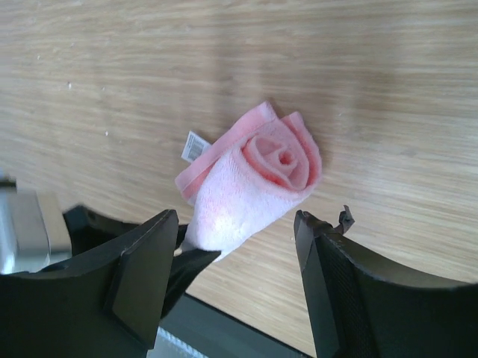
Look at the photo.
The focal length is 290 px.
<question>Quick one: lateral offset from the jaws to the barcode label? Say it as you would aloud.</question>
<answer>left by four centimetres</answer>
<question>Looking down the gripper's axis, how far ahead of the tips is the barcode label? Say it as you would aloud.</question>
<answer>twelve centimetres</answer>
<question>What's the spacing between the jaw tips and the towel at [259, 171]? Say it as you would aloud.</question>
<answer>six centimetres</answer>
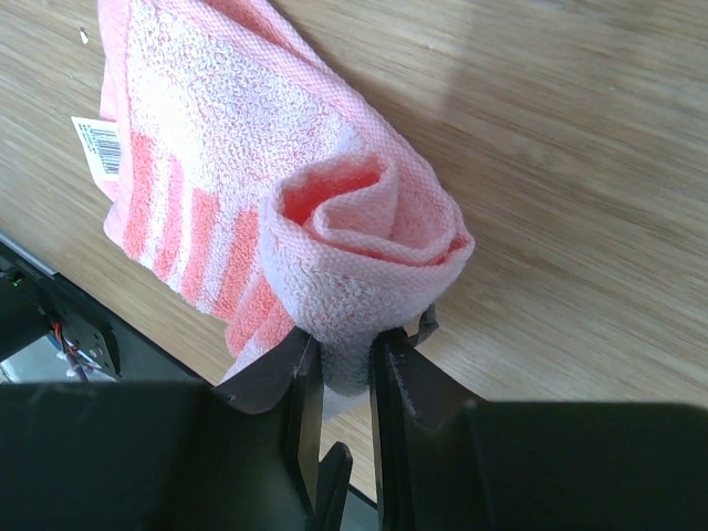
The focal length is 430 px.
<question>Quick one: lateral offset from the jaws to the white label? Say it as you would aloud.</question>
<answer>left by twelve centimetres</answer>
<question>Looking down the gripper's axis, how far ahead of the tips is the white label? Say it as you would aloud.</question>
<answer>ten centimetres</answer>
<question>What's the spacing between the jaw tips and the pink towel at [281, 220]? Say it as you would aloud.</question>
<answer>five centimetres</answer>
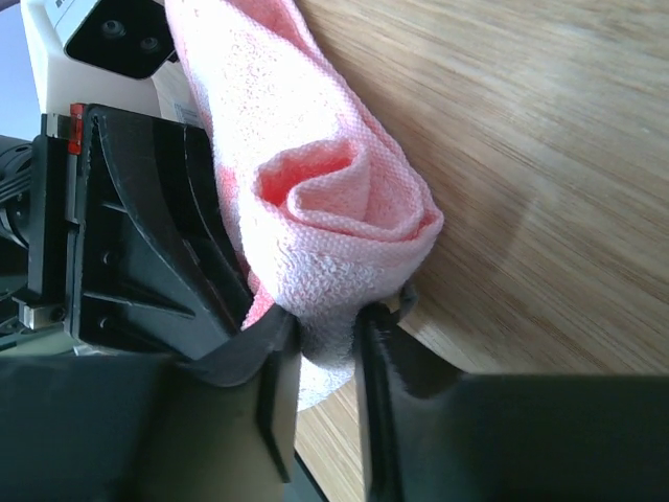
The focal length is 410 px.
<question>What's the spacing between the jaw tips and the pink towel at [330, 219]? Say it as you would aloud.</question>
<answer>five centimetres</answer>
